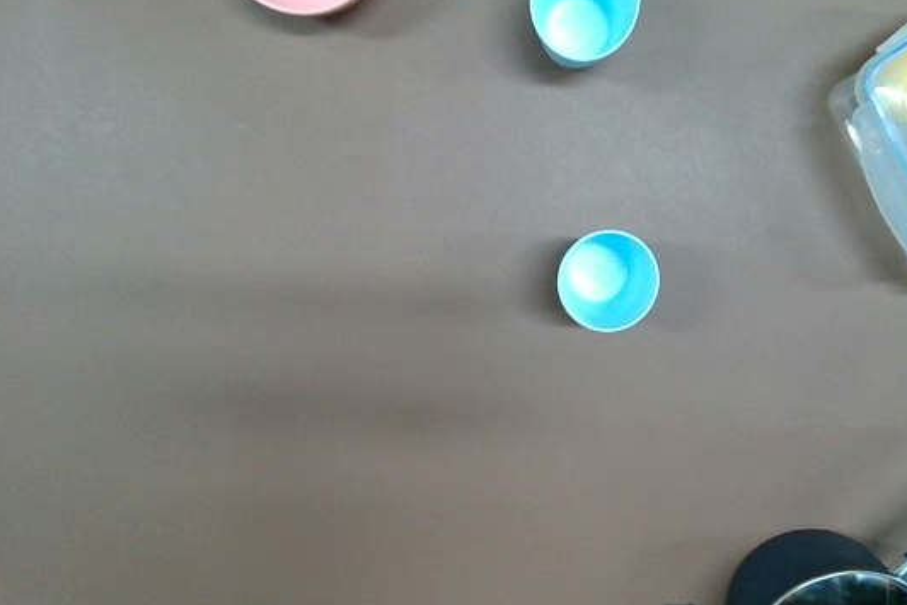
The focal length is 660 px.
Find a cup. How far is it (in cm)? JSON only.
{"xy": [585, 5], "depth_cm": 52.3}
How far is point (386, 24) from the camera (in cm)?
53.4
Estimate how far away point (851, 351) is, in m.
0.590
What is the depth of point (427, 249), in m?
0.577
